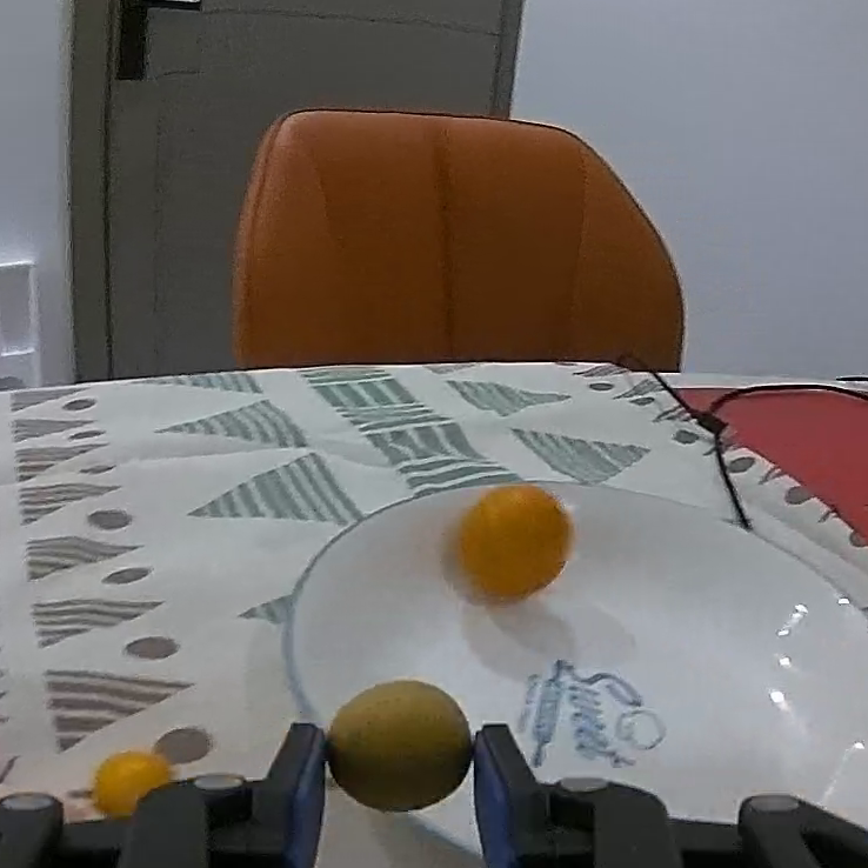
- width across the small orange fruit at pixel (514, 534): 44 mm
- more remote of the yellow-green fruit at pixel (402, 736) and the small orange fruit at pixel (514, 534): The small orange fruit
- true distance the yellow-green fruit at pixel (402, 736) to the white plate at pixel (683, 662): 207 mm
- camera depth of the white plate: 321 mm
